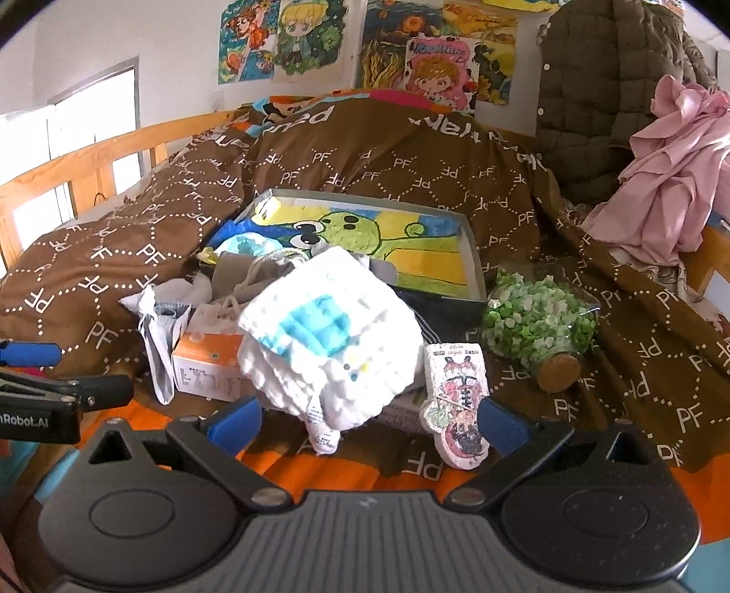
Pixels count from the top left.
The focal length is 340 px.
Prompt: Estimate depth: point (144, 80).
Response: Roughly 100.6cm

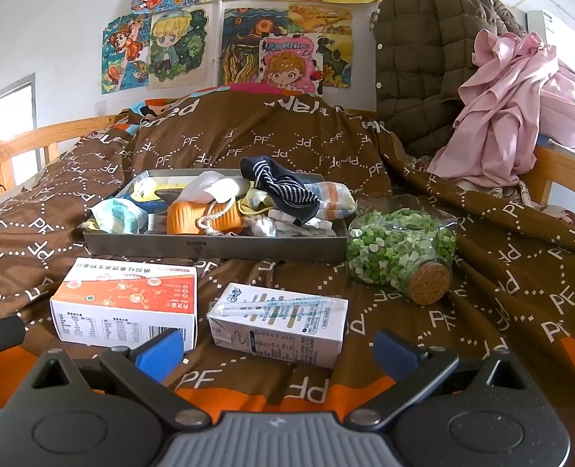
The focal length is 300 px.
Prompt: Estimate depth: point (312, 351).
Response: Roughly 22.8cm

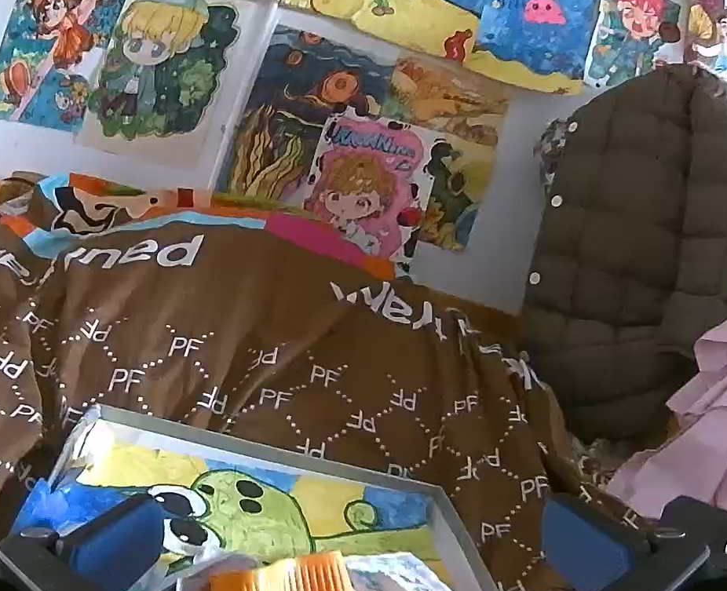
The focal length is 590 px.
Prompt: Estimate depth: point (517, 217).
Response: Roughly 126.6cm

